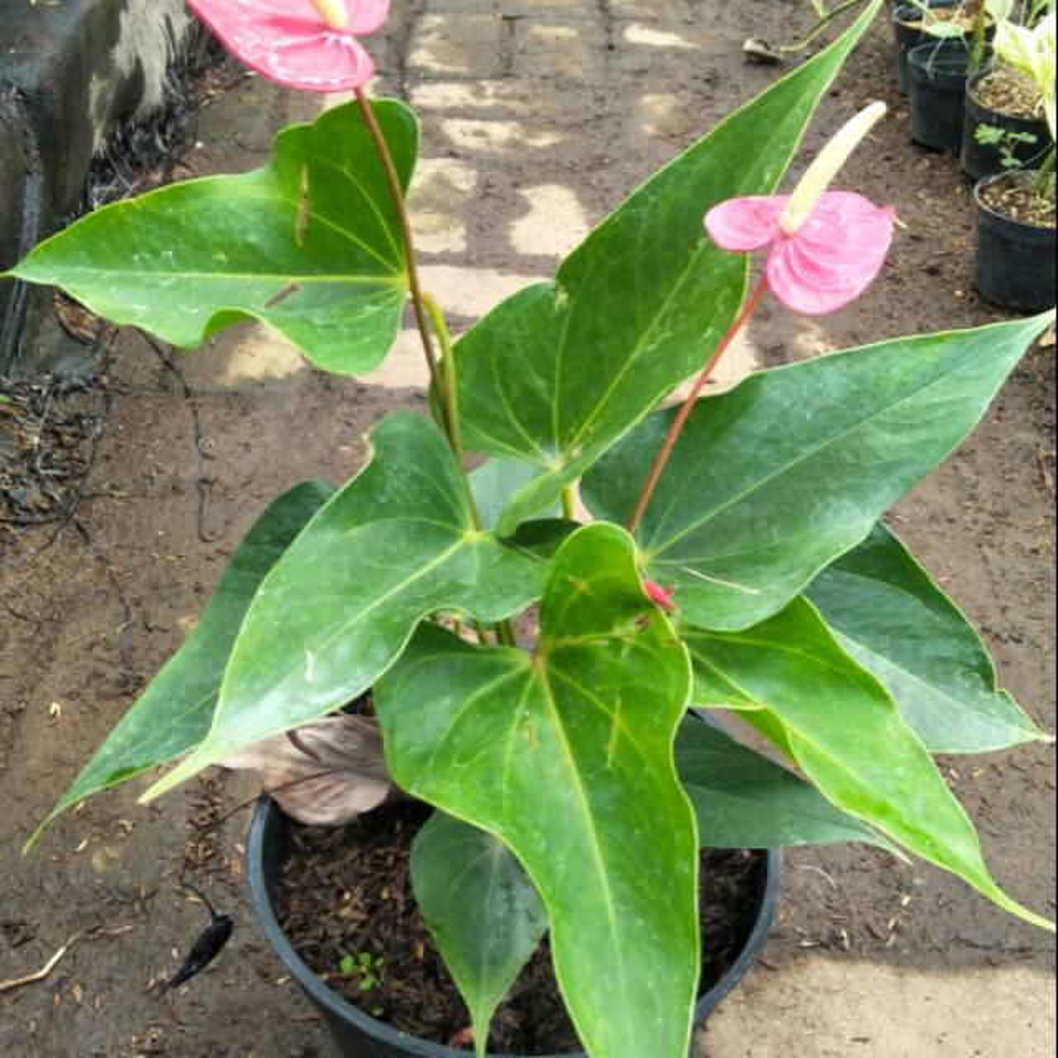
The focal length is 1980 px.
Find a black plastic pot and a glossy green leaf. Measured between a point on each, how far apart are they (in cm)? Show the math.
Black plastic pot: pixel (390, 1040), depth ≈ 91.3 cm
Glossy green leaf: pixel (797, 465), depth ≈ 83.7 cm
Offset in the image plane ≈ 31.7 cm
Depth offset = 91.3 - 83.7 = 7.6 cm
Distance = sqrt(offset in the image plane^2 + depth offset^2) = sqrt(31.7^2 + 7.6^2) = 32.6 cm
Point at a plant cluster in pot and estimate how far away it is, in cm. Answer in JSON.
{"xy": [1017, 177], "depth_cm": 179.7}
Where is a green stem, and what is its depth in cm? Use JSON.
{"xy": [440, 326], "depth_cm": 80.0}
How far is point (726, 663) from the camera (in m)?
0.813
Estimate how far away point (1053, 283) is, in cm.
171.5
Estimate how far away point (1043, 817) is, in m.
1.284
